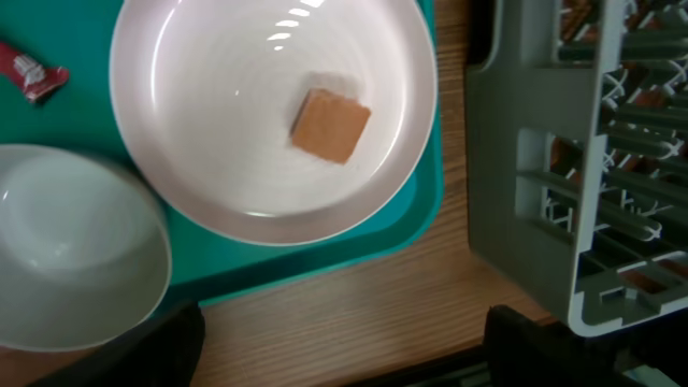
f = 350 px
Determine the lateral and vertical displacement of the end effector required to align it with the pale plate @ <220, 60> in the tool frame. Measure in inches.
Left 2.8 inches, then up 2.1 inches
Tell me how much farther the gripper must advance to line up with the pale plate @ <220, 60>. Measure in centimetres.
About 14.6 centimetres
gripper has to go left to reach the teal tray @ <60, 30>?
Yep
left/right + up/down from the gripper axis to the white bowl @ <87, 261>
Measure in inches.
Left 6.6 inches, then down 2.6 inches
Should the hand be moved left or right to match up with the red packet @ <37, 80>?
Left
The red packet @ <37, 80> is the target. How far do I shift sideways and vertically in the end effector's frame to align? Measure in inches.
Left 6.3 inches, then up 1.8 inches
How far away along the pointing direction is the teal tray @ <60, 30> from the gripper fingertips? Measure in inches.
About 5.2 inches
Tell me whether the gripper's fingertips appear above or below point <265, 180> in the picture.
Below
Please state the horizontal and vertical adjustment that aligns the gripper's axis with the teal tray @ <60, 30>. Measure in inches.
Left 5.9 inches, then up 2.7 inches
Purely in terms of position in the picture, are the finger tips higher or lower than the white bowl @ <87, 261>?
Lower
